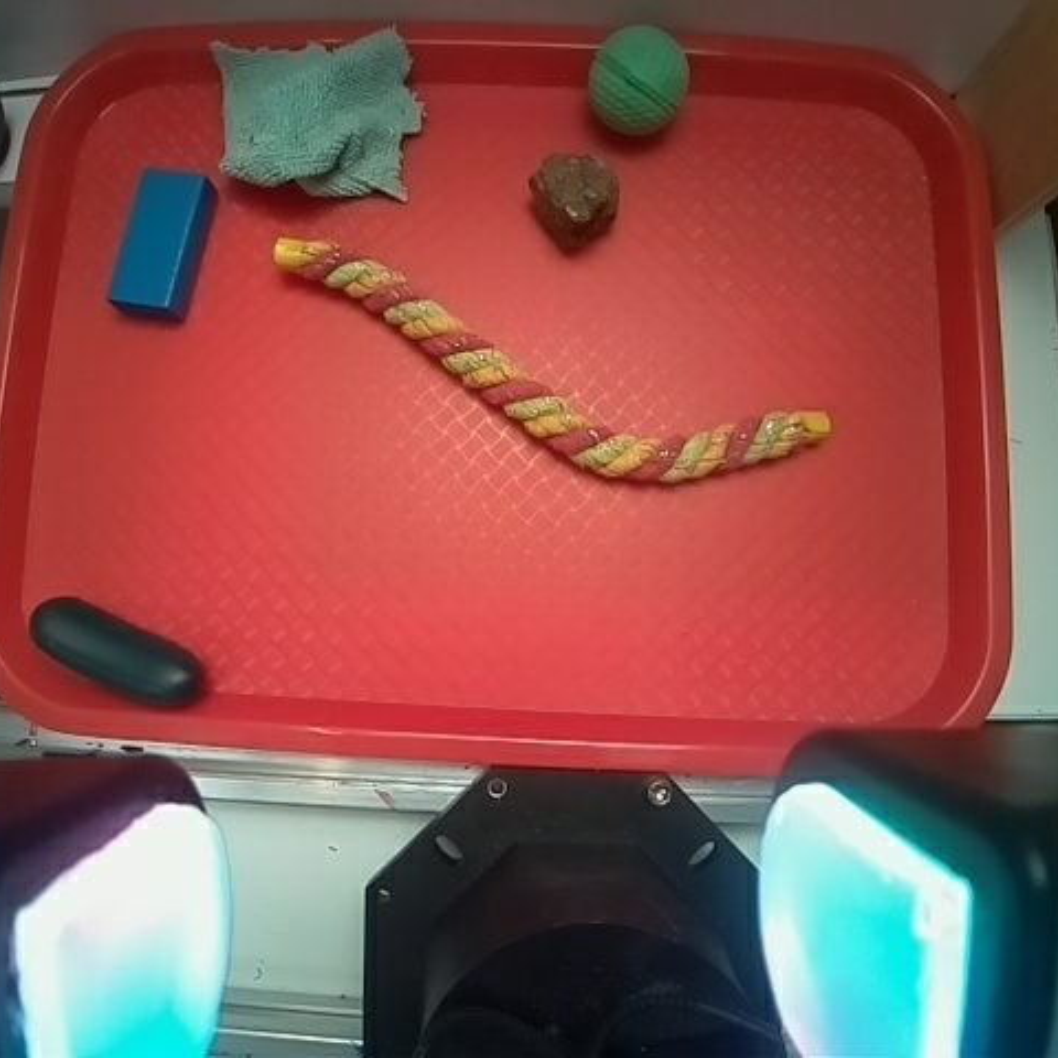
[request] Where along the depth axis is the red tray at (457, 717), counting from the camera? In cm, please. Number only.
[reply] 31.1
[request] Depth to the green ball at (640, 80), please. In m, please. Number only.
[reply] 0.309
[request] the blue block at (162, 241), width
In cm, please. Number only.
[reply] 3.7
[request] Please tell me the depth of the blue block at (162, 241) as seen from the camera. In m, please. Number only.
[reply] 0.325
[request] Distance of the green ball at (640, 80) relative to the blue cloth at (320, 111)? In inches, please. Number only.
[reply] 5.7
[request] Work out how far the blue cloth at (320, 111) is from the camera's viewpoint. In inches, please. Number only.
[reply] 12.9
